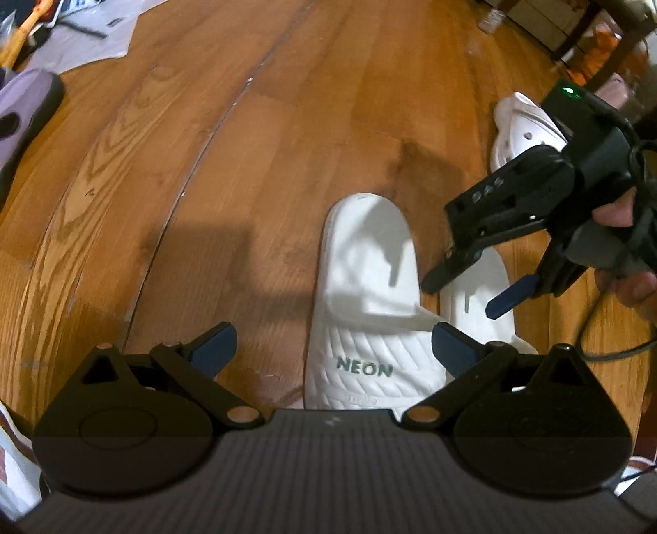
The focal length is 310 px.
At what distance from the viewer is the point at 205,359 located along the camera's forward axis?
10.4 centimetres

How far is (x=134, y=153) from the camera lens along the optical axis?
0.842 ft

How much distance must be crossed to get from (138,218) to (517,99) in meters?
0.551

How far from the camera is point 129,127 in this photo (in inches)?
10.34

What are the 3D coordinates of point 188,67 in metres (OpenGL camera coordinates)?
(-0.183, 0.240, -0.303)

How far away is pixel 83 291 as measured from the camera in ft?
0.679

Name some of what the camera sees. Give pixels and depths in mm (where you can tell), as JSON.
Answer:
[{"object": "purple shoe", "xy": [25, 111]}, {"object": "white slide", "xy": [370, 296], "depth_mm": 256}, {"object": "wood floor", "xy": [205, 164], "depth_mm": 274}]

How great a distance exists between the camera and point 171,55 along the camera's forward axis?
0.302 m

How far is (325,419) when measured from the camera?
0.060 meters

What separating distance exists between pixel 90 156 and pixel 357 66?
0.369 metres

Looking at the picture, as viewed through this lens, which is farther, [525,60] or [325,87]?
[525,60]

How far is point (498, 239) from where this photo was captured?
0.177m

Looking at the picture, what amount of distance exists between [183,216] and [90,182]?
0.121 metres

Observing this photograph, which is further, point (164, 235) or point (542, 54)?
point (542, 54)

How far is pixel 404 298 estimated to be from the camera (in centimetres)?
26.3

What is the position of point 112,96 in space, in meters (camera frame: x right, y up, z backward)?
(-0.273, 0.197, -0.266)

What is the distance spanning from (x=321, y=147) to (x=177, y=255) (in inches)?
7.27

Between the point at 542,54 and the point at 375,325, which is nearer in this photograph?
the point at 375,325
